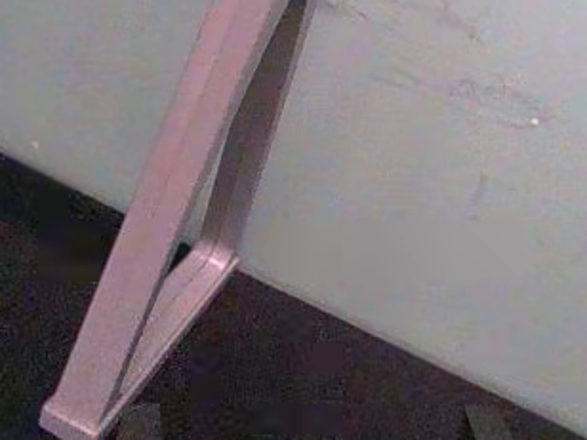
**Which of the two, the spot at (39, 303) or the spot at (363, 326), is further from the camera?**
the spot at (363, 326)

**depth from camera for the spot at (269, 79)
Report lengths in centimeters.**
33.9 cm

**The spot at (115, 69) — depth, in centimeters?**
43.4 cm

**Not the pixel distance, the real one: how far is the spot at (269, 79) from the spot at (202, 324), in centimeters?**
13.6 cm

